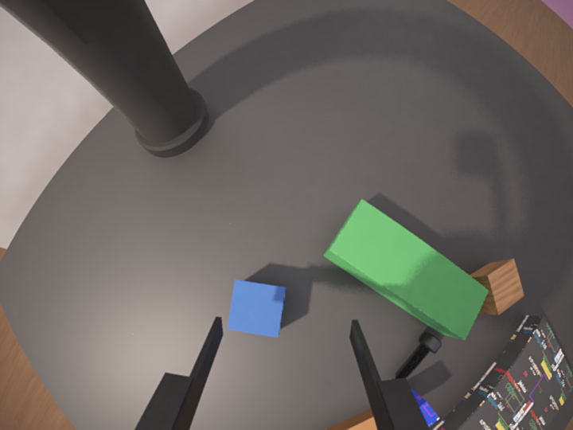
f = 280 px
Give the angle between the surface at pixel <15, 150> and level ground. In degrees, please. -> 90 deg.
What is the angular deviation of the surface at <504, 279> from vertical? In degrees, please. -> 90 deg.
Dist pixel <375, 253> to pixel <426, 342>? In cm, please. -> 10.5 cm.
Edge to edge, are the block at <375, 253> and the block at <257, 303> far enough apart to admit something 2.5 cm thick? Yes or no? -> Yes.
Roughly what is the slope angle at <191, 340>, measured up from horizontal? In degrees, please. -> 0 deg.
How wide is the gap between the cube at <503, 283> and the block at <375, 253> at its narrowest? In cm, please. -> 0.5 cm.
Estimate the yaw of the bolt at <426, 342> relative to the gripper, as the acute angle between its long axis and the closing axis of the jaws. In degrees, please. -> 47 deg.
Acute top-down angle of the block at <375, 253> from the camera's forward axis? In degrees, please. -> 51 deg.
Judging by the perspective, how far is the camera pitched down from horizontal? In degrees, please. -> 75 deg.
